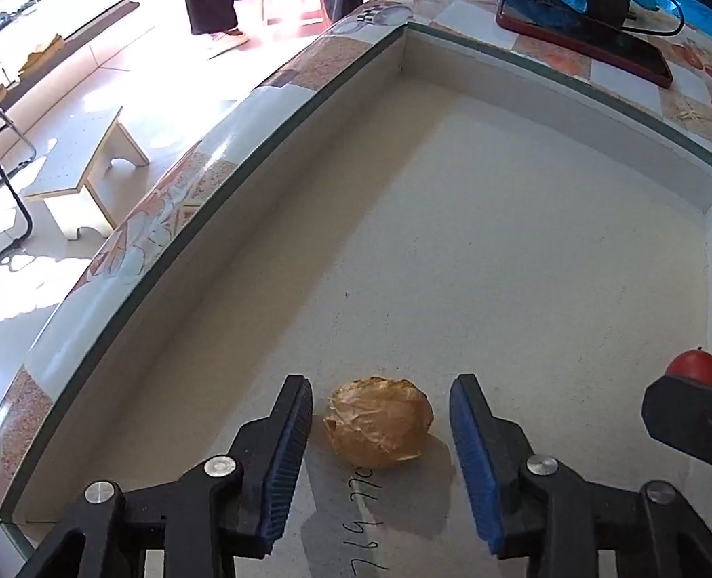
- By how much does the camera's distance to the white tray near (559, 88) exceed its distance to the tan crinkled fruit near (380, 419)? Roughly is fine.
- approx. 8 centimetres
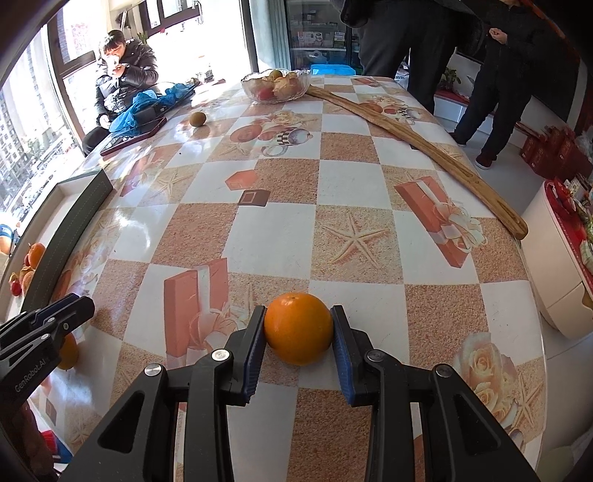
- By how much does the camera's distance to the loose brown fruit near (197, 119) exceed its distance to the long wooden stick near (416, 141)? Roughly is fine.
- approx. 7 centimetres
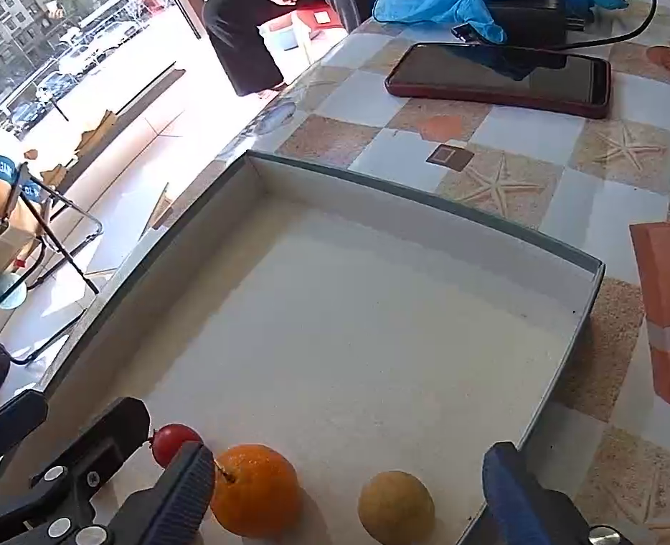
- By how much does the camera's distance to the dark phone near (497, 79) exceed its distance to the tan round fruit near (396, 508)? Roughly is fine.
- approx. 15 centimetres
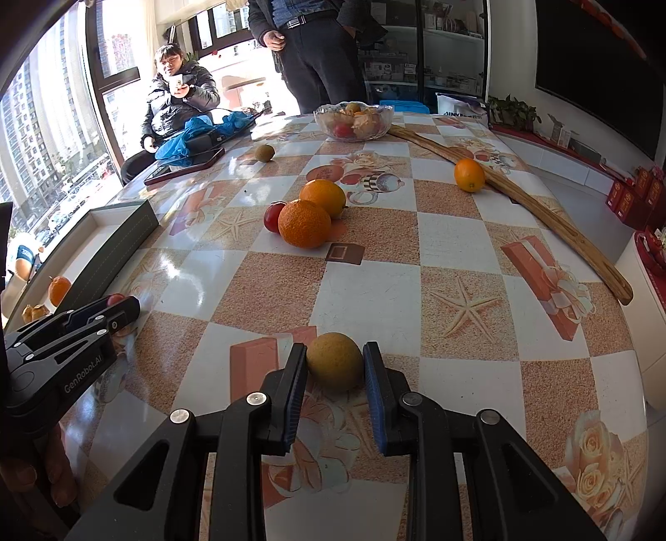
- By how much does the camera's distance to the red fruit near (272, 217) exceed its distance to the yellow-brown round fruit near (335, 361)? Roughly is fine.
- approx. 8 centimetres
